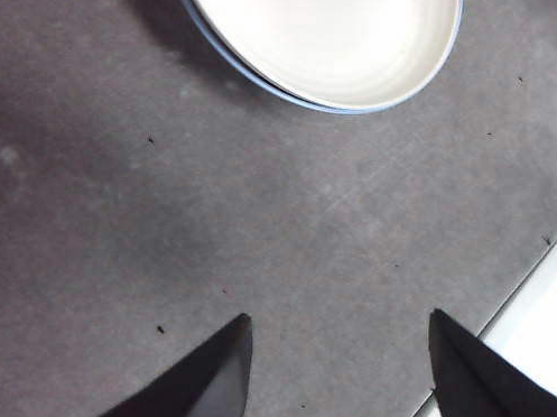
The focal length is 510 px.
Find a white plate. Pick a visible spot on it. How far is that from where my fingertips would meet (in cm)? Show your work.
Where the fingertips would meet: pixel (346, 326), depth ≈ 12.3 cm
White plate: pixel (312, 15), depth ≈ 37.2 cm
Forward = object depth - fingertip depth = 37.2 - 12.3 = 24.9 cm
Right of the fingertips ≈ -2.3 cm
Down from the fingertips ≈ -16.8 cm
Distance = √(forward² + right² + down²) = √(24.9² + (-2.3)² + (-16.8)²) = 30.1 cm
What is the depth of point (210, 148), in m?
0.348
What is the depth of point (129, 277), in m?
0.304
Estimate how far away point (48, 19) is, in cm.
33.2
